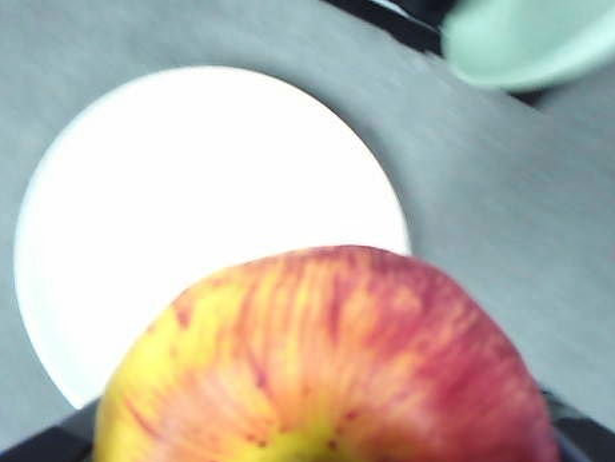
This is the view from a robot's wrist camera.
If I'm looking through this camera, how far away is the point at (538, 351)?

Around 13.1 inches

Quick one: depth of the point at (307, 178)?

Around 13.3 inches

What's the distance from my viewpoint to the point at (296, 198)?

Around 13.4 inches

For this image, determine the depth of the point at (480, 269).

Around 13.3 inches

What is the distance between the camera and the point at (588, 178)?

Around 13.5 inches

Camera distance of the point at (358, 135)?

Around 13.7 inches

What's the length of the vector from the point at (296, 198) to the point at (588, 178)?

Around 6.6 inches

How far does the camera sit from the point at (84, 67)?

Around 14.0 inches

